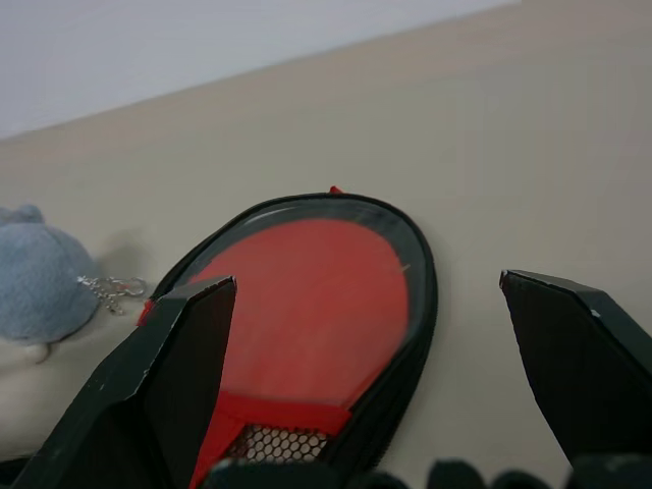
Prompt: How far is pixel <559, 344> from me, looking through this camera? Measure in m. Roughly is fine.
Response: 0.08 m.

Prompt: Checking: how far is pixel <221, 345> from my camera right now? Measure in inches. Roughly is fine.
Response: 4 in.

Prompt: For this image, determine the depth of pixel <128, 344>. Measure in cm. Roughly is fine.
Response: 7 cm.

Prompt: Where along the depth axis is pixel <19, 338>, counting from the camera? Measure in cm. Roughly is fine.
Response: 23 cm.

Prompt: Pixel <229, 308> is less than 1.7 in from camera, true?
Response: Nope.

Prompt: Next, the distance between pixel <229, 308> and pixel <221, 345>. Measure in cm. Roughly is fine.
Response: 1 cm.

